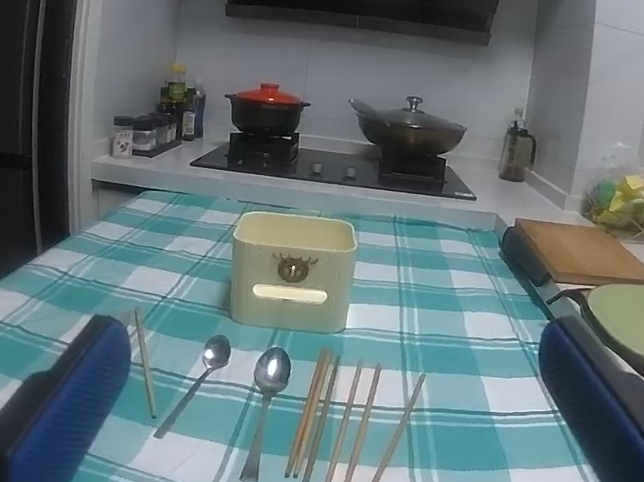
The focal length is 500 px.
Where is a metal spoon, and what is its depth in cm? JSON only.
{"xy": [218, 346], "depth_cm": 55.8}
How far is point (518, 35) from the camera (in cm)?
162.4
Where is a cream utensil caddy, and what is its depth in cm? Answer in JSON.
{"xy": [294, 263], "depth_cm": 62.8}
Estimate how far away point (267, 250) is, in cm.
62.5
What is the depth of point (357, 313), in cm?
72.1
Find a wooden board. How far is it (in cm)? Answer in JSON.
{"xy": [590, 255], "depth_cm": 82.2}
